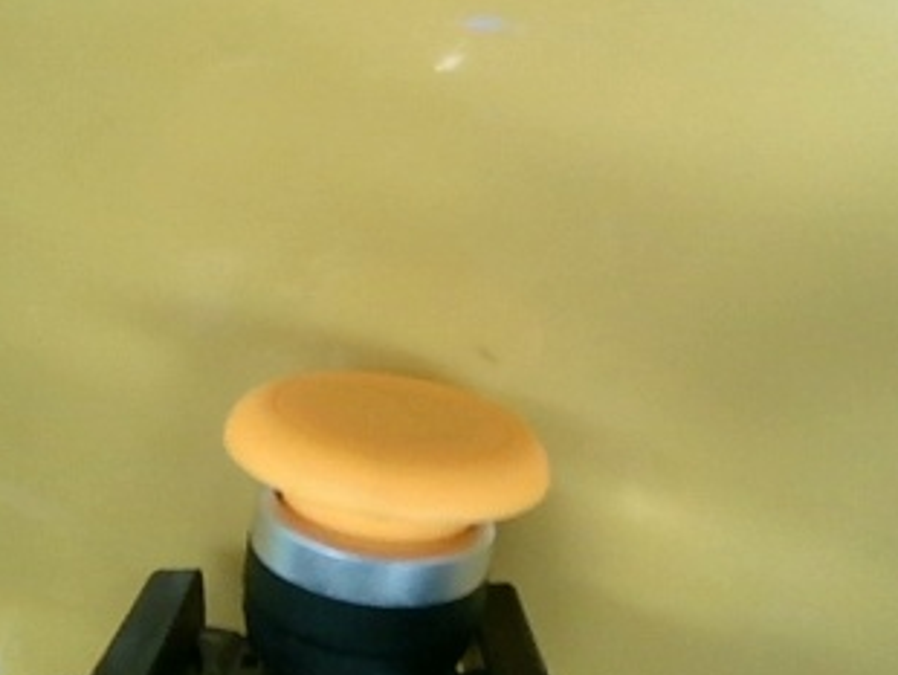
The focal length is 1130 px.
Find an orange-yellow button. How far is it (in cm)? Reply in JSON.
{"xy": [380, 459], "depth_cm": 13.3}
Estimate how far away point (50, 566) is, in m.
0.184
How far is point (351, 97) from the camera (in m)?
0.162
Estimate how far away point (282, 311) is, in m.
0.170
